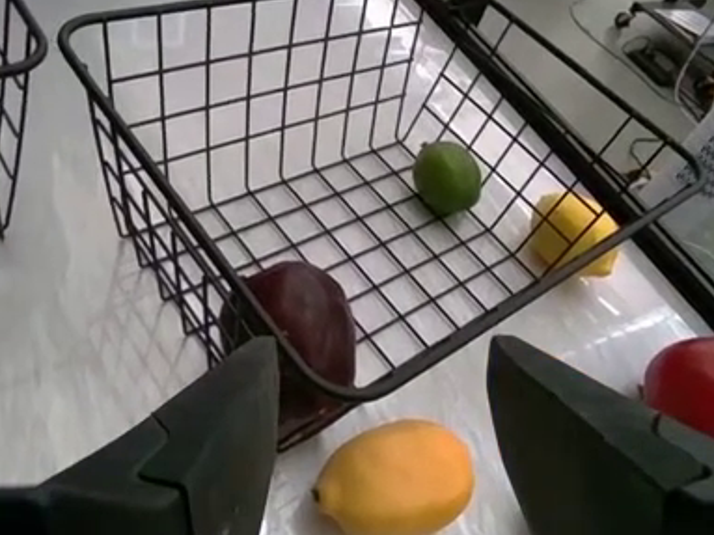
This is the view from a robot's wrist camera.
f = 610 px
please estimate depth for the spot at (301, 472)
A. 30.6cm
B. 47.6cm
A. 30.6cm
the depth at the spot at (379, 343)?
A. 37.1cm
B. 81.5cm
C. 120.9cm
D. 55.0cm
A. 37.1cm
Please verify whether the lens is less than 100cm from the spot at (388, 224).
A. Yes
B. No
A. Yes
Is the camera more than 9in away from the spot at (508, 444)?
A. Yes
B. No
B. No
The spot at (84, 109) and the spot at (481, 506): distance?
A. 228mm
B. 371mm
B. 371mm
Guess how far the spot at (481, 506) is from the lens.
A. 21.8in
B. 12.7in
B. 12.7in
